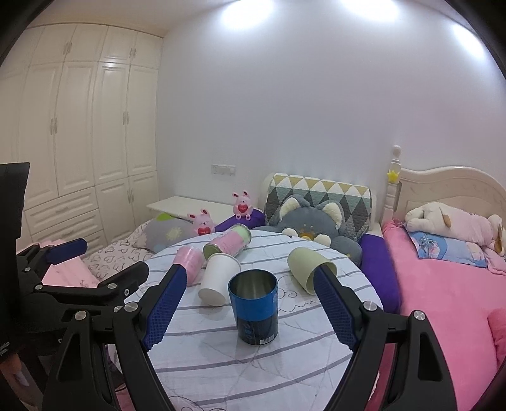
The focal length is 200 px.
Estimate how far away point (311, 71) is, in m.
1.02
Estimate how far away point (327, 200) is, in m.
1.08
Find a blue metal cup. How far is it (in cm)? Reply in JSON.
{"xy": [252, 289], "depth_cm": 28.1}
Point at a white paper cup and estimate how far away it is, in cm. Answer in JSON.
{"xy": [222, 267], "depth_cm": 36.1}
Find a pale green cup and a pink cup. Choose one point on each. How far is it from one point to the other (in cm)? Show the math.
Pale green cup: pixel (303, 260), depth: about 38.8 cm
Pink cup: pixel (190, 257), depth: about 40.5 cm
Gap across the image: about 23.9 cm
Depth gap = 40.5 - 38.8 = 1.7 cm
Distance = sqrt(gap across the image^2 + depth gap^2) = sqrt(23.9^2 + 1.7^2) = 24.0 cm
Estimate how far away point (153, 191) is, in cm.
209.4
